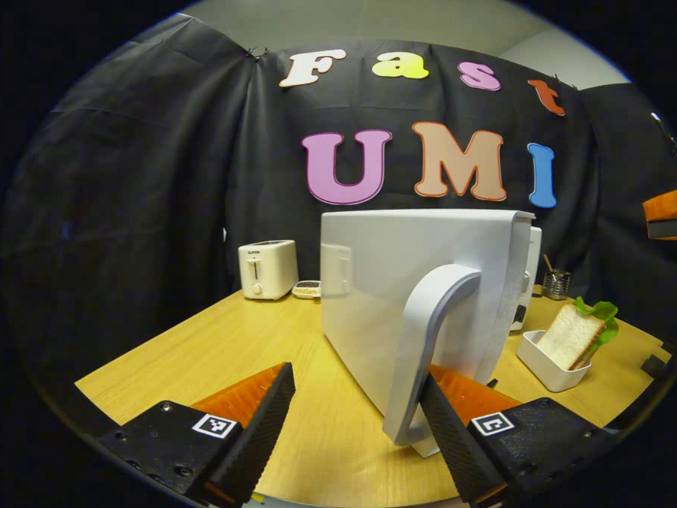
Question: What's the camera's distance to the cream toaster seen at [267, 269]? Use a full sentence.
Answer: The camera is separated from the cream toaster seen at [267, 269] by 634 mm.

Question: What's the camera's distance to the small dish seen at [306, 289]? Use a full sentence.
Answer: The camera is separated from the small dish seen at [306, 289] by 708 mm.

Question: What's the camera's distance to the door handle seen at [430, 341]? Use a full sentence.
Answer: The camera is separated from the door handle seen at [430, 341] by 103 mm.

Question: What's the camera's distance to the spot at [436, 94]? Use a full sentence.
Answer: The camera is separated from the spot at [436, 94] by 638 mm.

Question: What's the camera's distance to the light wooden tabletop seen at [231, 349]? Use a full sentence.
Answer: The camera is separated from the light wooden tabletop seen at [231, 349] by 356 mm.

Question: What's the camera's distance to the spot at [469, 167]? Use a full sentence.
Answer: The camera is separated from the spot at [469, 167] by 663 mm.

